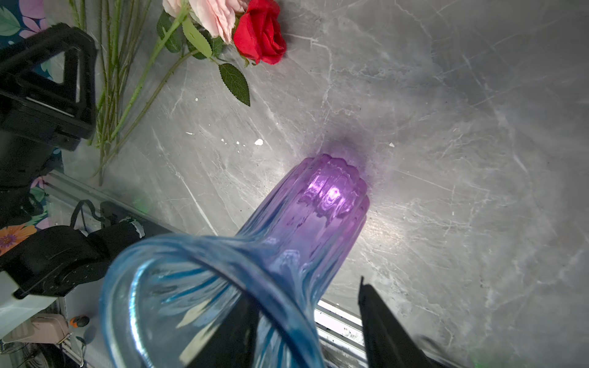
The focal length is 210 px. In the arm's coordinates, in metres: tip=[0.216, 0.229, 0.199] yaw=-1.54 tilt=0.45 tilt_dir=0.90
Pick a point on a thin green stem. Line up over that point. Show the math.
Thin green stem: pixel (181, 17)
Going straight down, the gripper lands at: (355, 193)
Gap right in the image: about -0.206 m
Gap up in the image: about 0.198 m
Image right, in the arm's axes = (cos(yaw), sin(yaw)) = (cos(-1.54), sin(-1.54)) = (0.031, -1.000)
Image up, in the arm's axes = (-sin(yaw), cos(yaw)) = (1.000, 0.031)
Move = gap right * image right + gap up * image up = -0.206 * (0.031, -1.000) + 0.198 * (1.000, 0.031) = (0.192, 0.212) m
Target = tip + move = (0.216, 0.229) + (0.192, 0.212) = (0.408, 0.441) m
Distance to move = sqrt(0.192^2 + 0.212^2) = 0.286 m
Lined up before moving (within 0.02 m)? 0.286 >= 0.02, so no
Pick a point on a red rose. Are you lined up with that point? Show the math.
Red rose: pixel (258, 40)
Going straight down, the gripper lands at: (355, 193)
Gap right in the image: about -0.104 m
Gap up in the image: about 0.163 m
Image right, in the arm's axes = (cos(yaw), sin(yaw)) = (cos(-1.54), sin(-1.54)) = (0.031, -1.000)
Image up, in the arm's axes = (-sin(yaw), cos(yaw)) = (1.000, 0.031)
Move = gap right * image right + gap up * image up = -0.104 * (0.031, -1.000) + 0.163 * (1.000, 0.031) = (0.160, 0.109) m
Target = tip + move = (0.216, 0.229) + (0.160, 0.109) = (0.376, 0.338) m
Distance to move = sqrt(0.160^2 + 0.109^2) = 0.194 m
Lined up (within 0.02 m)? 0.194 >= 0.02, so no
